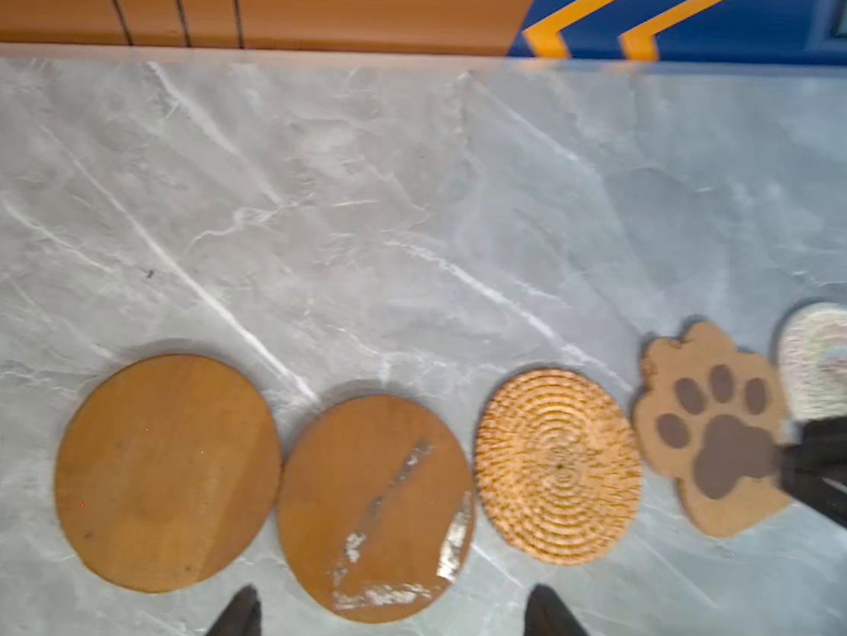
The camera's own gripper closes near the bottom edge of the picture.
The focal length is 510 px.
1. left or right of the gripper, the plain brown disc at [168, 469]?
left
2. How far does the hand have to reach forward to get level with the plain brown disc at [168, 469]? Roughly is fine. Say it as you would aloud.
fourteen centimetres
